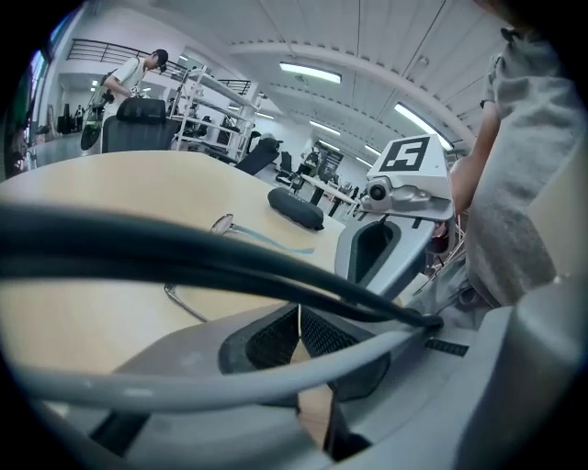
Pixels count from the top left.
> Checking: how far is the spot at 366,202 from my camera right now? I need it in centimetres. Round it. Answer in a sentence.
The depth of the spot at 366,202 is 16 cm.
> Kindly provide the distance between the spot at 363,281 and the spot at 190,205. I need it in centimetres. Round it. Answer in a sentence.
The distance of the spot at 363,281 from the spot at 190,205 is about 31 cm.
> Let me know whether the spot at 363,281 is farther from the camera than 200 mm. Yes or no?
no
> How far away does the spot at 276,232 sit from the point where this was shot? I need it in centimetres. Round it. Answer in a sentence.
In this image, the depth of the spot at 276,232 is roughly 29 cm.
